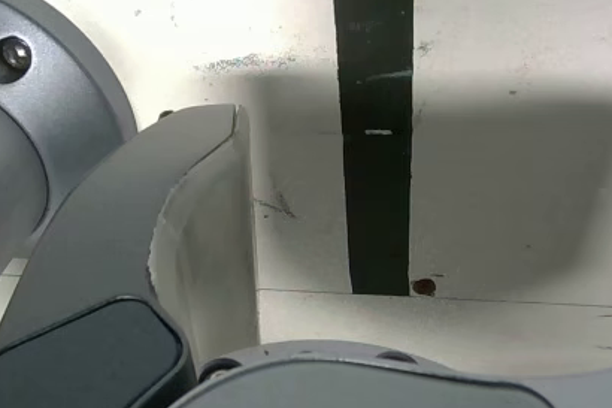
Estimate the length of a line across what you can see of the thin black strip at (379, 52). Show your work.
Physical size: about 2.0 cm
Edges: (338, 52), (412, 52)
Size in the image = 412 - 338 = 74 px
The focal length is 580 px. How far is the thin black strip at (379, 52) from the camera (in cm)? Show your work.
Depth = focal length * physical size / size in the image = 580 * 2.0 / 74 = 15.7 cm
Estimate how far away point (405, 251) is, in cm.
19.5
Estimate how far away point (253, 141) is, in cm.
18.1
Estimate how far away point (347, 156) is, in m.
0.178
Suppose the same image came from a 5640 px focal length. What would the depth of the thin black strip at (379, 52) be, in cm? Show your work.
Depth = focal length * physical size / size in the image = 5640 * 2.0 / 74 = 152.4 cm
